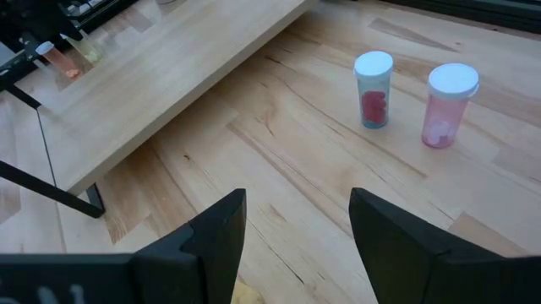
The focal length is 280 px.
Were the pink bottle at (447, 103) exchanged with an item placed at the very middle of the picture, in which direction, right or left, would the item be carried? Answer in JSON.
=> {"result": "right"}
From the camera's view, which side of the teal bottle at (373, 89), left or right, is nearer to the gripper? Answer in JSON.
=> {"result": "left"}
